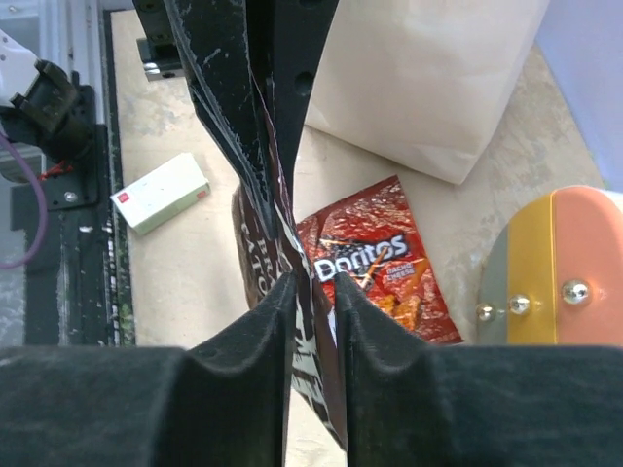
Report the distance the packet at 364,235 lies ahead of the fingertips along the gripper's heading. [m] 0.240 m.
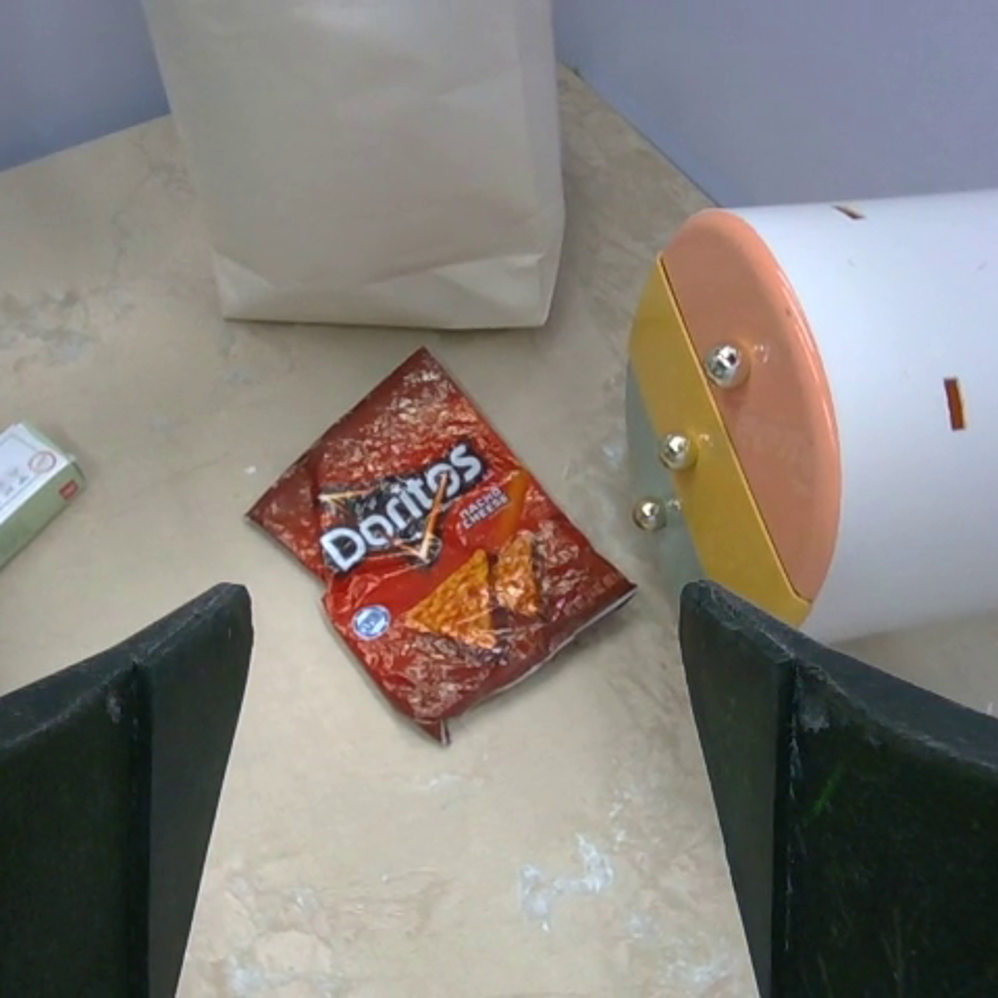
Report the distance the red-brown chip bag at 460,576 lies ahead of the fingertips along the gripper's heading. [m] 0.219 m.
